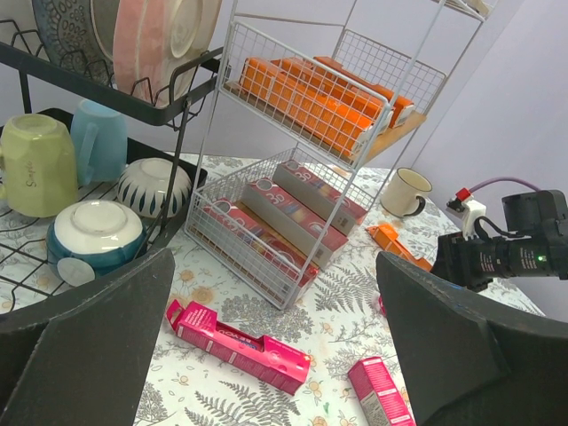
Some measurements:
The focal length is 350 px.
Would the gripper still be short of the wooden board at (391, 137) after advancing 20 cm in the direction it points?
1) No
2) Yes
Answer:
2)
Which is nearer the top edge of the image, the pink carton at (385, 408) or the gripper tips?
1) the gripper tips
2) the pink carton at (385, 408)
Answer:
1)
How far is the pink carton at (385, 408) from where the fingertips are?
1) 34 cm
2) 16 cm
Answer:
1)
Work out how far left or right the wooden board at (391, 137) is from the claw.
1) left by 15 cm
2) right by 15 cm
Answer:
2)
